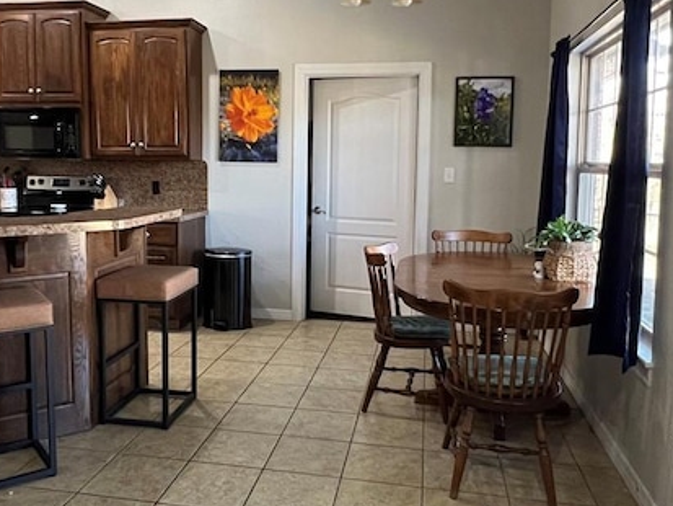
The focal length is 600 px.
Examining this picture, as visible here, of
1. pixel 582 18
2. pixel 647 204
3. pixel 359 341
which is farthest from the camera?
pixel 359 341

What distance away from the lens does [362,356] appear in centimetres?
422

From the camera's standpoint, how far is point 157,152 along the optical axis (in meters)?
4.65

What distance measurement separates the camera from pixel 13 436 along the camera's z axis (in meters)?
2.84

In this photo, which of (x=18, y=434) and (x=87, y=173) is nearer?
(x=18, y=434)

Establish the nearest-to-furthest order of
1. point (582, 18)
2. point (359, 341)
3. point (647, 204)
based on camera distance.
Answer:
point (647, 204) < point (582, 18) < point (359, 341)

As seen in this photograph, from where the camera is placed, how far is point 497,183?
15.1 feet

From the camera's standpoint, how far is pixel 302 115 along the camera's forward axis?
476cm

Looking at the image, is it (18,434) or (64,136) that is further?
(64,136)

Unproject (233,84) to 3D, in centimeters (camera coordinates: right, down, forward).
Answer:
(-84, -138, 480)

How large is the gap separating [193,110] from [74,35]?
3.57 feet

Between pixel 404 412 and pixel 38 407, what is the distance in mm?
1842

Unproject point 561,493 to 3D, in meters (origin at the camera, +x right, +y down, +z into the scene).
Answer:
(0.92, 0.98, 2.56)

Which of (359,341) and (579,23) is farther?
(359,341)

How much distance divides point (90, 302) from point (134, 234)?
0.53 meters

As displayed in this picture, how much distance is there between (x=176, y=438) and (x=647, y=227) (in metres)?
2.32

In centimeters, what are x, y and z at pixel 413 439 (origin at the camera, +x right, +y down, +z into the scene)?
(37, 90, 300)

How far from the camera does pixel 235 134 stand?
4.86m

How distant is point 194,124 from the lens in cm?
475

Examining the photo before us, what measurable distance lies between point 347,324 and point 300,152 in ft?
4.79

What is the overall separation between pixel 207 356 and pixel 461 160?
238cm

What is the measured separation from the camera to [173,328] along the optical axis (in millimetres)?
4725

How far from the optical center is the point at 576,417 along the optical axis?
10.9 feet
